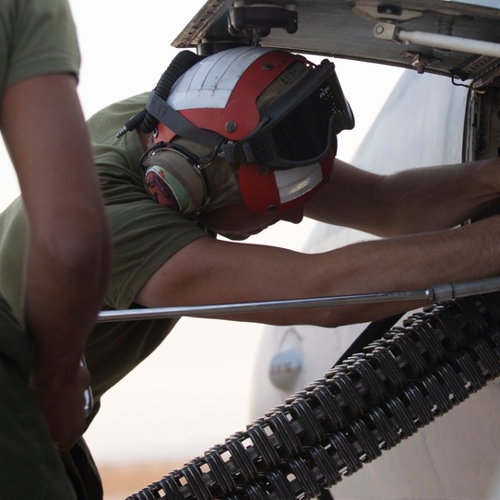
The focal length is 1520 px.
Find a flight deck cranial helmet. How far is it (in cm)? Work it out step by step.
Position in the image: (247, 130)
Endpoints: (142, 161), (347, 102)
Span in pixels = sqrt((347 - 142)^2 + (161 - 102)^2) = 213 px
Actual span: about 30.9 cm
Depth = focal length * actual span / span in pixels = 1520 * 30.9 / 213 = 220.5 cm
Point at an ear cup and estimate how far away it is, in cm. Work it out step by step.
Position in the image: (175, 180)
Endpoints: (148, 149), (201, 209)
Span in pixels = sqrt((201 - 148)^2 + (209 - 149)^2) = 80 px
Actual span: about 11.5 cm
Depth = focal length * actual span / span in pixels = 1520 * 11.5 / 80 = 218.5 cm
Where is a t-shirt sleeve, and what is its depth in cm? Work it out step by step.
Position in the image: (143, 244)
Endpoints: (107, 304), (165, 208)
Span in pixels = sqrt((165 - 107)^2 + (304 - 208)^2) = 112 px
Actual span: about 16.1 cm
Depth = focal length * actual span / span in pixels = 1520 * 16.1 / 112 = 218.5 cm
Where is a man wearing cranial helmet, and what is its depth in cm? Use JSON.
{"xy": [256, 181], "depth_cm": 220.1}
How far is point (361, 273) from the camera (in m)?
2.095
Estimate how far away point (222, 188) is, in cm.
223.4
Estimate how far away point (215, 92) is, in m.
2.182
